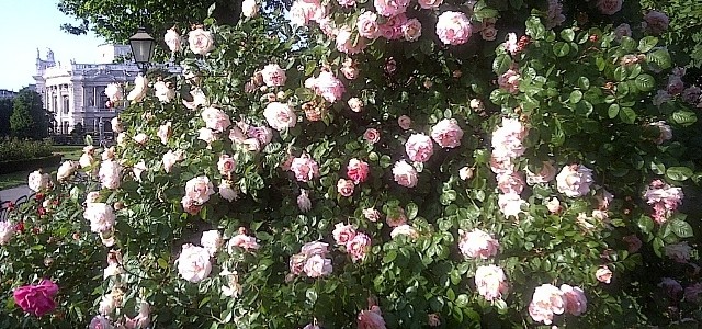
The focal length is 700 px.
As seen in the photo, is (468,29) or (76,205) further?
(76,205)

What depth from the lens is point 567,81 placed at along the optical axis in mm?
2096

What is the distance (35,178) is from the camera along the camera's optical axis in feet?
10.9

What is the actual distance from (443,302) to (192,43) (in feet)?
5.07

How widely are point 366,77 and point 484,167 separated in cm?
56

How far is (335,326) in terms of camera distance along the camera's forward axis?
2.00 meters

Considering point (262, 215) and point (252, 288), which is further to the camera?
point (262, 215)

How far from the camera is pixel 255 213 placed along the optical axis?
8.23ft

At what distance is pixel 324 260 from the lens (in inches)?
82.5

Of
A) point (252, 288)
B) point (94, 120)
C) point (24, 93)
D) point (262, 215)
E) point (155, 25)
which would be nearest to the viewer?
point (252, 288)

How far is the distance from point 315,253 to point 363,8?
856mm

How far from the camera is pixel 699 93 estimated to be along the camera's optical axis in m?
2.80

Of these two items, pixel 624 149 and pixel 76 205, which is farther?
pixel 76 205

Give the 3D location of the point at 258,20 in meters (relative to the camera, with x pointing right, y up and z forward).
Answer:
(-0.40, 0.62, 2.98)

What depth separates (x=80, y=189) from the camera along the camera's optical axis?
2885mm

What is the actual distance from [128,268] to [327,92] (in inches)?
35.3

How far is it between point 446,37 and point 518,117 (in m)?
0.38

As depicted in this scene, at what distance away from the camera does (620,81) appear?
205cm

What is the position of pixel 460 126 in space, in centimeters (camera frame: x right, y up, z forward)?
(37, 13, 234)

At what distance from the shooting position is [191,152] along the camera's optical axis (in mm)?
2672

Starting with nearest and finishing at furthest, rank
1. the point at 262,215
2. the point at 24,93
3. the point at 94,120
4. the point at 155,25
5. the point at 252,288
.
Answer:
the point at 252,288 < the point at 262,215 < the point at 155,25 < the point at 24,93 < the point at 94,120

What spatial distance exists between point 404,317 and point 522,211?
1.56 feet

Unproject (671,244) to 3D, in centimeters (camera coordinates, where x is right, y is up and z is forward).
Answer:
(101, -25, 220)
